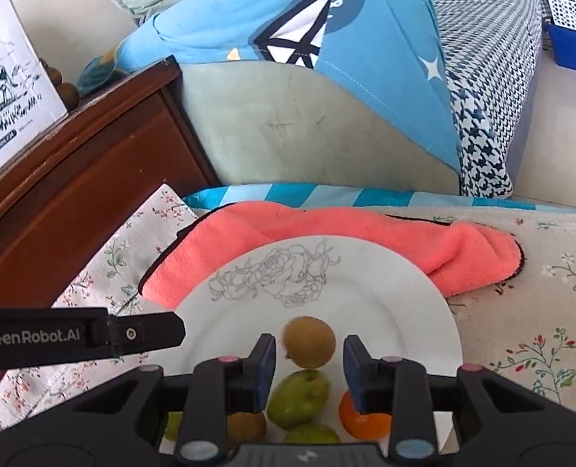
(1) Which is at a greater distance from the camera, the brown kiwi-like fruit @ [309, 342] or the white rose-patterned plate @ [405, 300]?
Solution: The white rose-patterned plate is farther.
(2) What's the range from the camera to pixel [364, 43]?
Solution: It's roughly 25.6 cm from the lens.
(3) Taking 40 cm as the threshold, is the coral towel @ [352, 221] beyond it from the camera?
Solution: no
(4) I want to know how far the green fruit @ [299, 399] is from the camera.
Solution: It's roughly 16.7 cm from the lens.
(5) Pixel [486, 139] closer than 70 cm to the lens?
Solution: yes
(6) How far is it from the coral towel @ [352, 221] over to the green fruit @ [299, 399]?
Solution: I'd say 14.3 cm.
